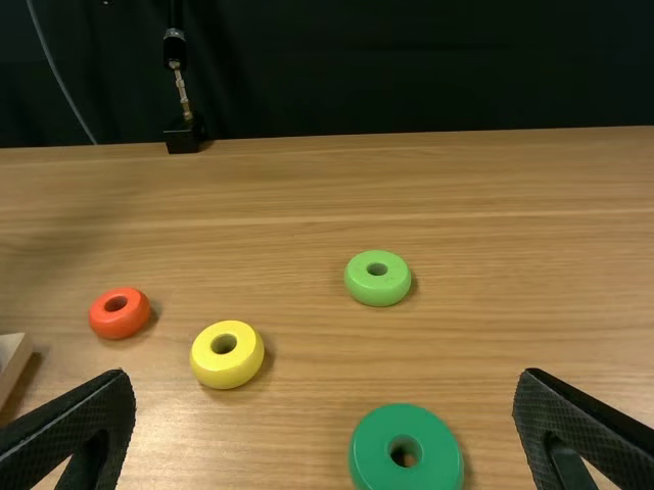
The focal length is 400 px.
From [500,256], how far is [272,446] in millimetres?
248

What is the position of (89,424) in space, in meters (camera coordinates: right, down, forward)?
(-0.046, 0.036, 0.079)

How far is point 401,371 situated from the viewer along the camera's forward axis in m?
0.263

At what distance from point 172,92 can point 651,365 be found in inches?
27.16

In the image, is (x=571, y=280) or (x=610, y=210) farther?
(x=610, y=210)

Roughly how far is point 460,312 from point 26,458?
282mm

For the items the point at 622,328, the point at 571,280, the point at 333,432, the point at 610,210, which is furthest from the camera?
the point at 610,210

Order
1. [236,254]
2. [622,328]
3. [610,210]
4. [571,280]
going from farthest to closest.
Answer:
[610,210] > [236,254] > [571,280] > [622,328]

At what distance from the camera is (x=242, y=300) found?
0.325 metres

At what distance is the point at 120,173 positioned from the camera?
536mm

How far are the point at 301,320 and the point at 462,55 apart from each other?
50.0 centimetres

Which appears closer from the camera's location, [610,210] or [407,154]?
[610,210]

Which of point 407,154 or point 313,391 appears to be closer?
point 313,391

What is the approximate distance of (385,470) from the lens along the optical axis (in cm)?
19.3

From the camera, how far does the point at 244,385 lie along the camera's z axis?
10.26 inches

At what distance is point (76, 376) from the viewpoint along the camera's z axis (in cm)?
27.4

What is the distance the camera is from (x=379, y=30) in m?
0.580

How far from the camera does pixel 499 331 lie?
0.933 ft

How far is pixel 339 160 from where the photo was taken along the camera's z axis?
1.729 ft

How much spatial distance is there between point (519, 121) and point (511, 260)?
1.281 ft

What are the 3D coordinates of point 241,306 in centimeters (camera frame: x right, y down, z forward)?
(-6.3, 4.8, 32.0)

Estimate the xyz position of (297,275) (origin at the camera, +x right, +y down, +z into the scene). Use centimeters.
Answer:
(-2.0, 2.5, 34.7)

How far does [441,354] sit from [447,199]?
0.700 feet
